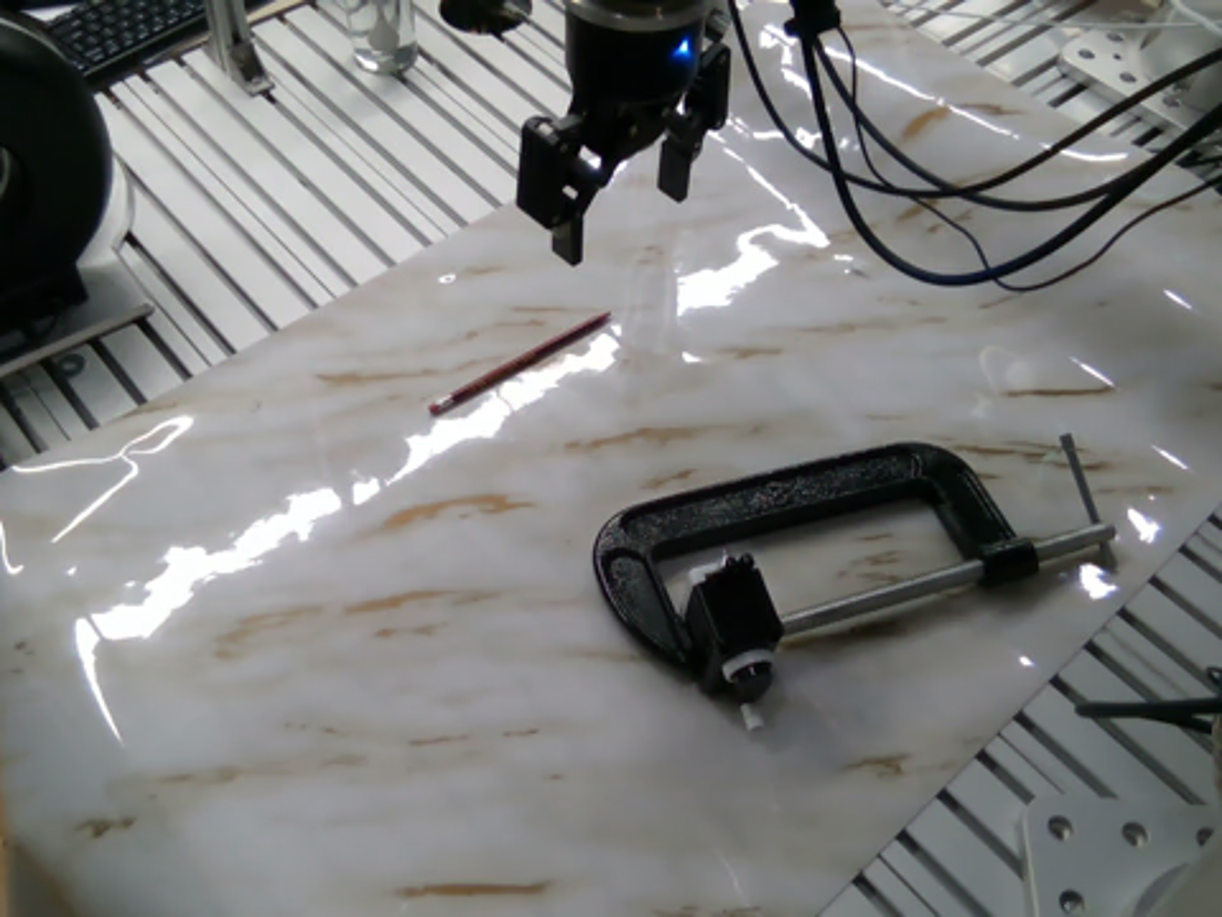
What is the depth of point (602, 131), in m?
0.659
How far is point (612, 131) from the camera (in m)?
0.664
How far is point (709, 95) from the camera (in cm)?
71.1
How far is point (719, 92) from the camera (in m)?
0.709
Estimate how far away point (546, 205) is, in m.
0.664
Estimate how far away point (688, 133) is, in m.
0.706
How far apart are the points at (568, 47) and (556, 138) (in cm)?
5.0
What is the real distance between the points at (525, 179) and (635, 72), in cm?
9.0
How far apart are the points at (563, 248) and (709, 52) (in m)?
0.141
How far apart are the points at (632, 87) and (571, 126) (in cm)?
4.2
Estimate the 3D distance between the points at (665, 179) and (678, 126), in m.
0.068
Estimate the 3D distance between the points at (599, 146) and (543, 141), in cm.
4.2
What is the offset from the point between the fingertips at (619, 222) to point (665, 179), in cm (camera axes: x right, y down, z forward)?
3.0, -3.1, 1.4
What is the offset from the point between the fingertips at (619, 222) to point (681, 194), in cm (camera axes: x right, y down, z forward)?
4.0, -2.0, 1.0
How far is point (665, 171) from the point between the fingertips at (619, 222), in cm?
4.7
